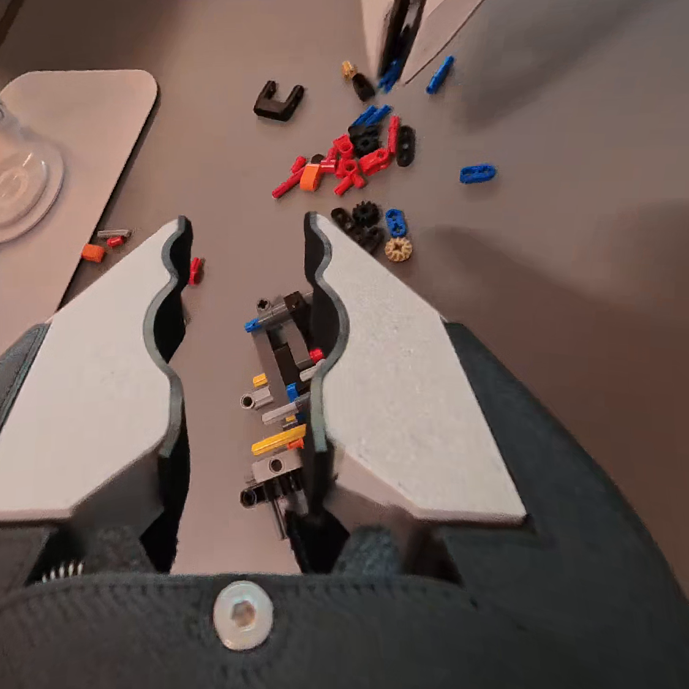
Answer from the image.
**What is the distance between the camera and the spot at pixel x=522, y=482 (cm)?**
approx. 7.5 cm

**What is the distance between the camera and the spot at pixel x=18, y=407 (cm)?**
approx. 7.0 cm

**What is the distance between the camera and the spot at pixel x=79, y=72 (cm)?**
approx. 33.2 cm

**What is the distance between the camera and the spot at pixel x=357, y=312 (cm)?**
approx. 9.9 cm

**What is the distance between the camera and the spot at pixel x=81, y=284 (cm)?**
approx. 27.9 cm

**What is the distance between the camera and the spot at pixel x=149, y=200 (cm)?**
approx. 28.7 cm

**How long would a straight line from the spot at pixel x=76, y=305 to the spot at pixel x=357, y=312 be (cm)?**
approx. 5.6 cm

